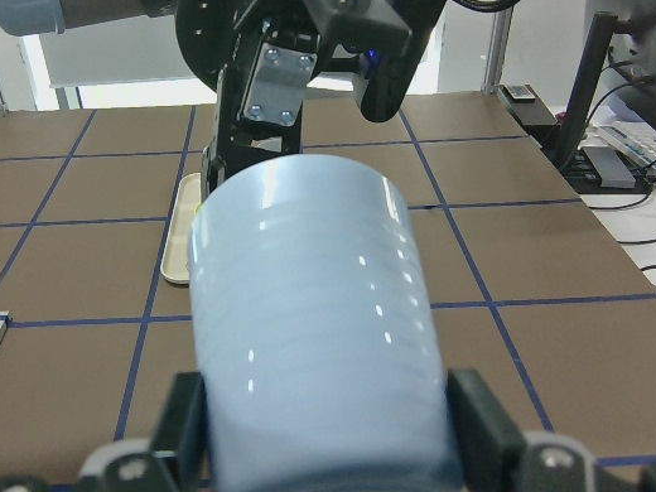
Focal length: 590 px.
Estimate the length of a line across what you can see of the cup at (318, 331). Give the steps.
Real size ≈ 6.2 cm
Endpoints: (195, 350), (431, 314)
Apparent size = sqrt((431 - 195)^2 + (350 - 314)^2) = 239 px
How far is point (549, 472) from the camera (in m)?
0.10
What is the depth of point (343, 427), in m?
0.12
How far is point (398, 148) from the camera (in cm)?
119.9
